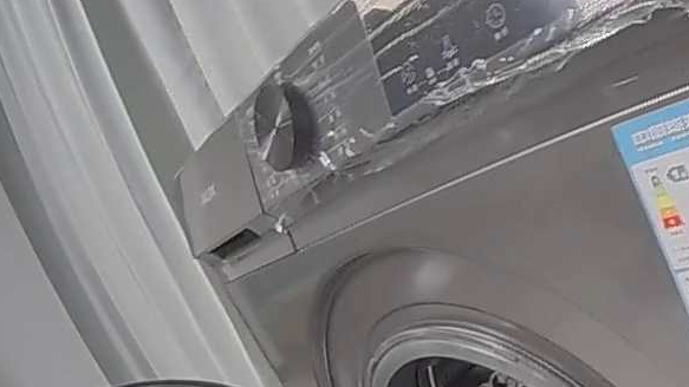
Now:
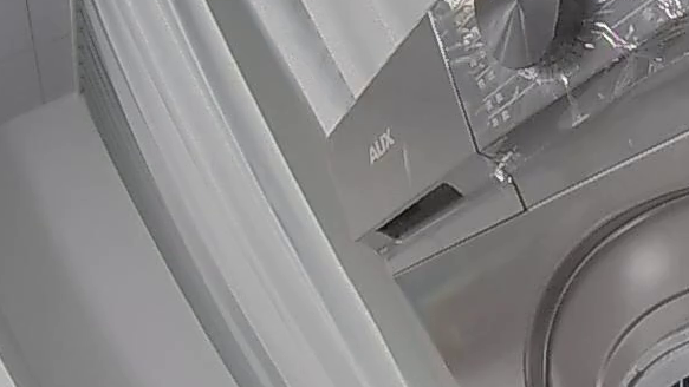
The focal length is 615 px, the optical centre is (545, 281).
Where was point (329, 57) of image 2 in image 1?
[197, 67]
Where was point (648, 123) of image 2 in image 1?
[354, 209]
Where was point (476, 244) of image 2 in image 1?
[273, 270]
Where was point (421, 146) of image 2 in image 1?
[232, 201]
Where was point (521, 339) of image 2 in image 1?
[307, 339]
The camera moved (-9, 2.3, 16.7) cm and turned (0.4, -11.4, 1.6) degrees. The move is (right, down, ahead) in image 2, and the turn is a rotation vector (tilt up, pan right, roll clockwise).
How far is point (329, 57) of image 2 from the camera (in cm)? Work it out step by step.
In image 1: (197, 67)
Lens distortion: too large to triangulate
Estimated depth: about 127.7 cm
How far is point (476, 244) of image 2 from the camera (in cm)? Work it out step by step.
In image 1: (273, 270)
Lens distortion: too large to triangulate
Estimated depth: about 38.3 cm
